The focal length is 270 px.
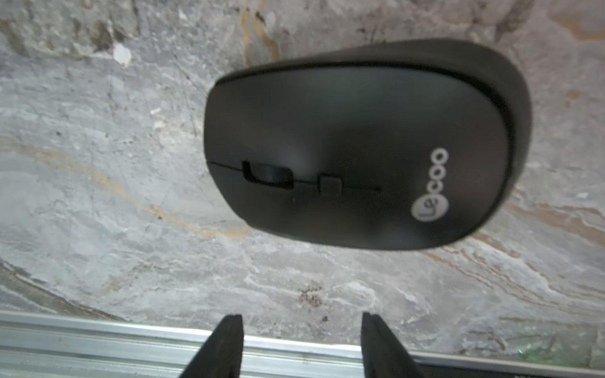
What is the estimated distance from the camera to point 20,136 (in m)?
0.104

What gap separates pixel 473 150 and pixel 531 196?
6.4 centimetres

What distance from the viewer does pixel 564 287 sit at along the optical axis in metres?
0.131

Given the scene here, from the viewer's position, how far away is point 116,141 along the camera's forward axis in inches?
4.05

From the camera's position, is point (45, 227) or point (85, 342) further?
point (85, 342)

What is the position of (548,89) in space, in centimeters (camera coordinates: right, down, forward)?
(7.9, -3.0, 8.4)

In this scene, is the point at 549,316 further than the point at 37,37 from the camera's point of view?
Yes

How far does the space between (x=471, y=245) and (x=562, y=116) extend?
0.058 metres

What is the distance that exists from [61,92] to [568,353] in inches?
10.90

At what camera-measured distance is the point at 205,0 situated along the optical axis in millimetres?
77

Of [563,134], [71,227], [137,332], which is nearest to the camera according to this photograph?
[563,134]

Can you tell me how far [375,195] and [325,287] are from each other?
80 mm

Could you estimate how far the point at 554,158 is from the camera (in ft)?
0.317

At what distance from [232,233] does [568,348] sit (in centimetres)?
19.9

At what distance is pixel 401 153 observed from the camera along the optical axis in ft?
0.220

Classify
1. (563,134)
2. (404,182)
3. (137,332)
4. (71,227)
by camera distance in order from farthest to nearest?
(137,332) > (71,227) > (563,134) > (404,182)

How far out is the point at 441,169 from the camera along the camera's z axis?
68mm

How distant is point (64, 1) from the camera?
0.079m

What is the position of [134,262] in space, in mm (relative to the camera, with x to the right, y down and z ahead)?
(-86, 35, 138)

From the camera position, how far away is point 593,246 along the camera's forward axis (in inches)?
4.59

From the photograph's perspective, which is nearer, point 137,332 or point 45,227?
point 45,227

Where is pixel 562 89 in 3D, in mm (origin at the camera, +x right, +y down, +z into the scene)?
(84, -30, 84)

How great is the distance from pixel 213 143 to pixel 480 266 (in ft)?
0.424
